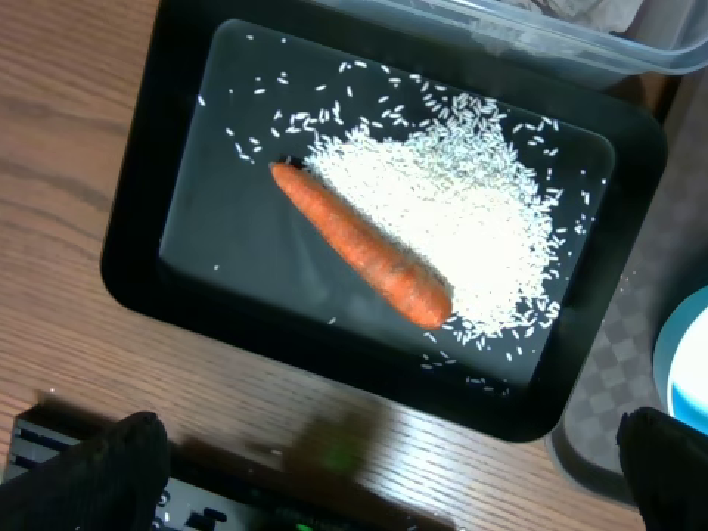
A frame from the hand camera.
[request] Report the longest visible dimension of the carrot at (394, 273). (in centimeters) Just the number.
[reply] 13.3
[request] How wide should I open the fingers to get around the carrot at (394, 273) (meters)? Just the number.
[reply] 0.025
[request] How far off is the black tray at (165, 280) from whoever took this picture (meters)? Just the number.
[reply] 0.304
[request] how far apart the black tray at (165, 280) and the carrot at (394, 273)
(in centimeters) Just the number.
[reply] 15.0
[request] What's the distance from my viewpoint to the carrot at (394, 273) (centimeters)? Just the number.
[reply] 26.6
